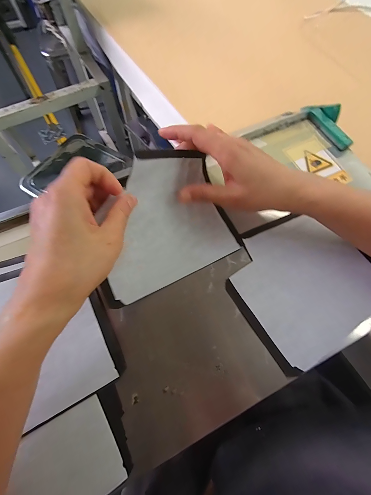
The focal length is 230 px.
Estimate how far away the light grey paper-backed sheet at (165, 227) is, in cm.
25.3
